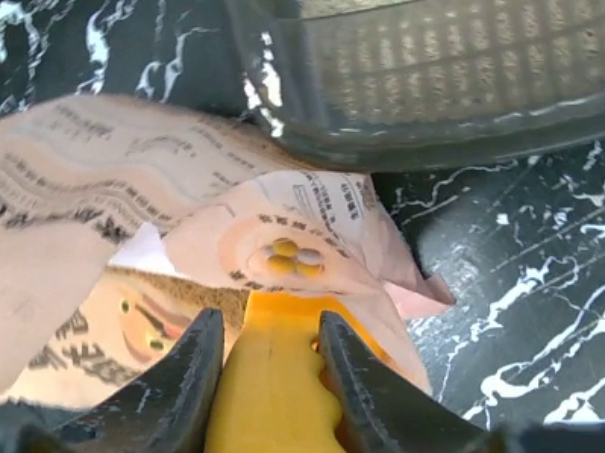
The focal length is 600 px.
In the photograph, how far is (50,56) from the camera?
1.395ft

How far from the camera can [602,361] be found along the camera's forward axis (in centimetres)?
33.4

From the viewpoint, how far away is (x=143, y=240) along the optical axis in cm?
19.2

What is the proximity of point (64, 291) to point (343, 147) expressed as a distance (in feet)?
0.503

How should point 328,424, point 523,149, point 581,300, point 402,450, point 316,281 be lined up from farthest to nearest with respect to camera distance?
point 581,300, point 523,149, point 316,281, point 328,424, point 402,450

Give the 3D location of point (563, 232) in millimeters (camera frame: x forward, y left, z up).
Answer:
(331, -144, -4)

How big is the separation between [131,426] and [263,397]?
2.6 centimetres

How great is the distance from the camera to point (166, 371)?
101 millimetres

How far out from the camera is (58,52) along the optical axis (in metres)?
0.422

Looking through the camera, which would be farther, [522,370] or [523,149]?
[522,370]

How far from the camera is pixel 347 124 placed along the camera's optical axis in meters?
0.275

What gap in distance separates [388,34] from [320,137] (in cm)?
5.4

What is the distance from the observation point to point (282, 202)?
22.0cm

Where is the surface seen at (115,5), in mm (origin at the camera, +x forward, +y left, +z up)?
(401, 126, 149)

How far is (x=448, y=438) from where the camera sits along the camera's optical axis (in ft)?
0.237

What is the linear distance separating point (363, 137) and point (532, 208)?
0.121 metres

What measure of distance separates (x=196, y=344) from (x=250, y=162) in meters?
0.164

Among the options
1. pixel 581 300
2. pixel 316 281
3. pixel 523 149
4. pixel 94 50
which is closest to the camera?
pixel 316 281

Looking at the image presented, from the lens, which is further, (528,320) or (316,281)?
(528,320)

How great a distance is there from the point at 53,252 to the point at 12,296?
19 mm

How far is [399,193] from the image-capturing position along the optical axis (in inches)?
14.08

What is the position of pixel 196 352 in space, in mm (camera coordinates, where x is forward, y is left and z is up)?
(111, 20, -24)
